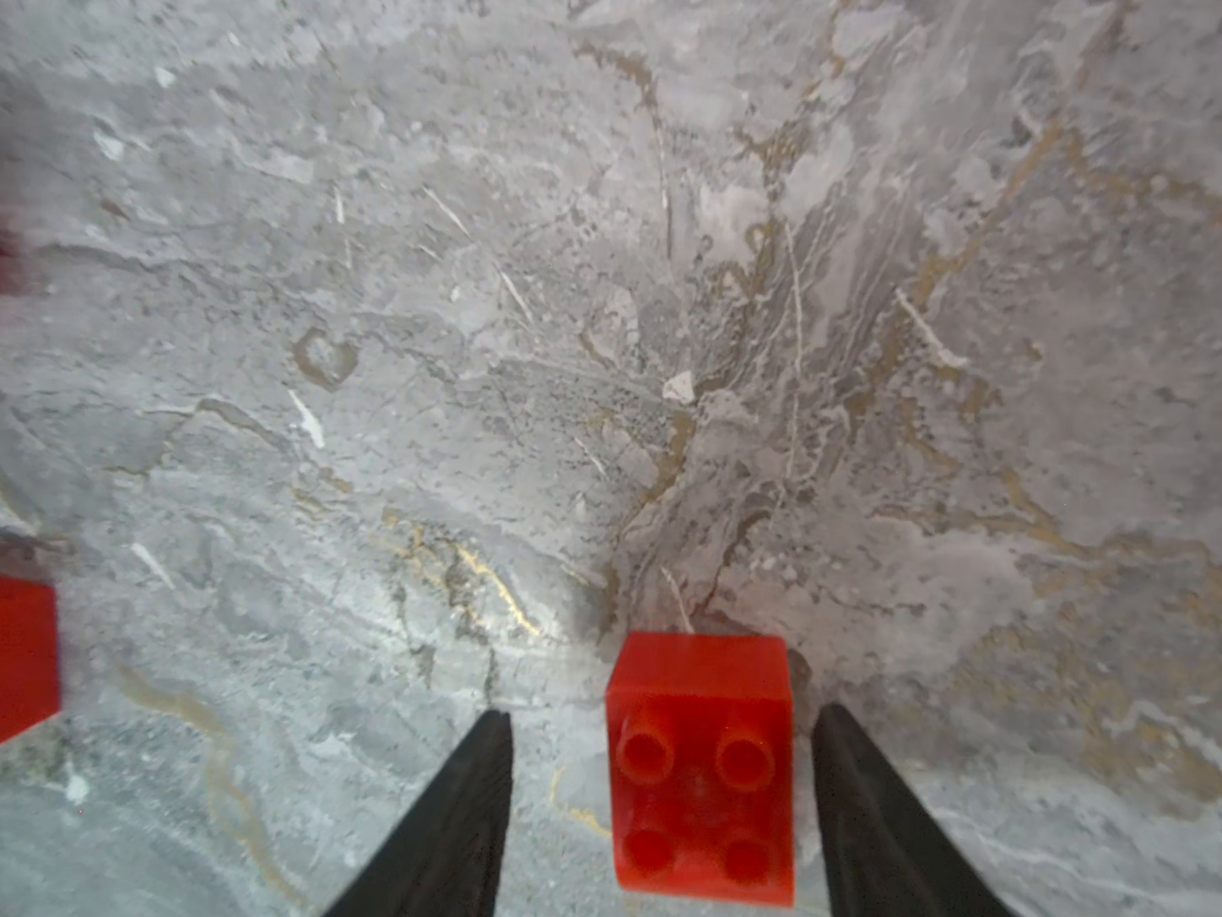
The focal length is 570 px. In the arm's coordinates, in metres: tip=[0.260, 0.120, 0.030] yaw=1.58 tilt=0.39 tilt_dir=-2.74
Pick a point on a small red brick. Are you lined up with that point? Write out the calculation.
Small red brick: at (703, 805)
Going straight down, the gripper lands at: (673, 740)
Error right in the picture ≈ 0.005 m
Error up in the picture ≈ -0.011 m
Picture right, in the arm's axes = (cos(yaw), sin(yaw)) = (cos(1.58), sin(1.58)) = (-0.009, 1.000)
Picture up, in the arm's axes = (-sin(yaw), cos(yaw)) = (-1.000, -0.009)
Move = error right × picture right + error up × picture up = 0.005 × (-0.009, 1.000) + (-0.011) × (-1.000, -0.009) = (0.011, 0.005) m
Goal = tip + move = (0.260, 0.120) + (0.011, 0.005) = (0.271, 0.125) m
Distance to move = √(0.011² + 0.005²) = 0.012 m
Lined up (within 0.02 m)? 0.012 < 0.02, so yes
